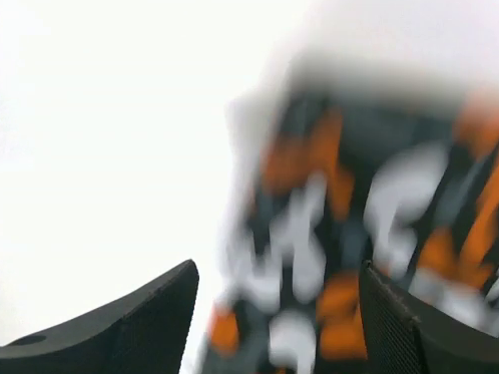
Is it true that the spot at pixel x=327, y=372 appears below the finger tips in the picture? Yes
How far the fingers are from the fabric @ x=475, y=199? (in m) About 0.121 metres
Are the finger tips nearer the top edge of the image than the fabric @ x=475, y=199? No
